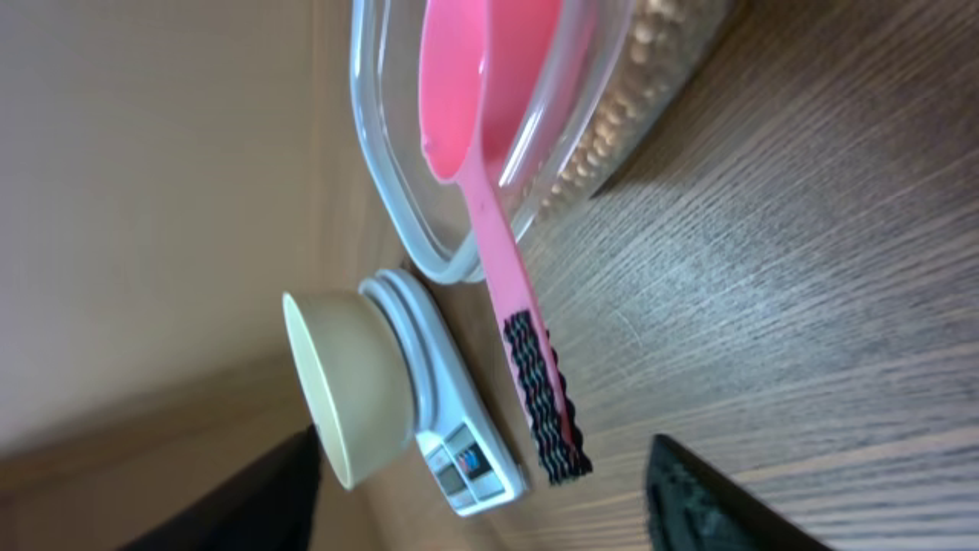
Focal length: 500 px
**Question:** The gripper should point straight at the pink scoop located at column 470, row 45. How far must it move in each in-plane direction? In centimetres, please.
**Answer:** left: 0.6, up: 7.2

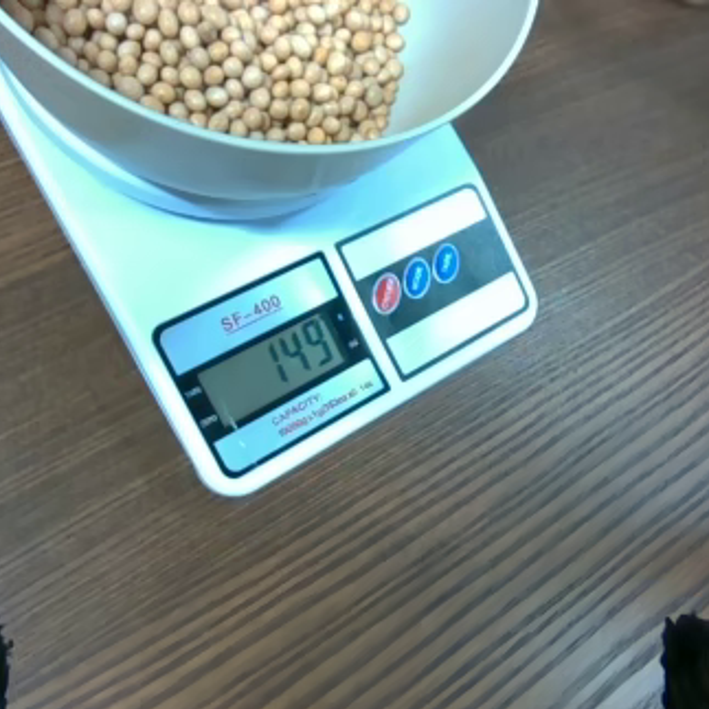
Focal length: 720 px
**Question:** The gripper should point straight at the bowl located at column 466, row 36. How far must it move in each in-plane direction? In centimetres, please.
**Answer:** right: 3.6, up: 7.6

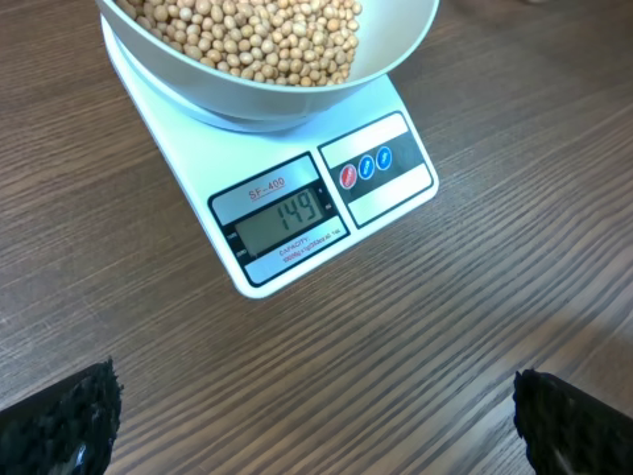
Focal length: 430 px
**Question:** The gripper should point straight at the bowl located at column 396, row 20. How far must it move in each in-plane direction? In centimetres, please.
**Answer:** right: 3.6, up: 7.7

